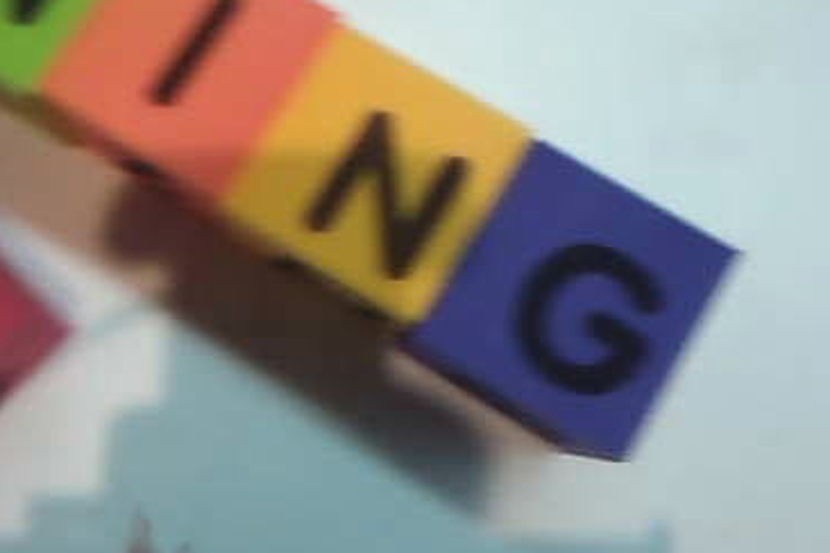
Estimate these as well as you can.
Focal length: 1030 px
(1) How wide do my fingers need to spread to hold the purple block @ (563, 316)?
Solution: Around 0.048 meters across.
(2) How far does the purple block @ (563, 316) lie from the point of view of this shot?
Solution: Around 0.218 meters.
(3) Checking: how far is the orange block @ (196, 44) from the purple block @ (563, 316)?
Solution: 0.100 meters
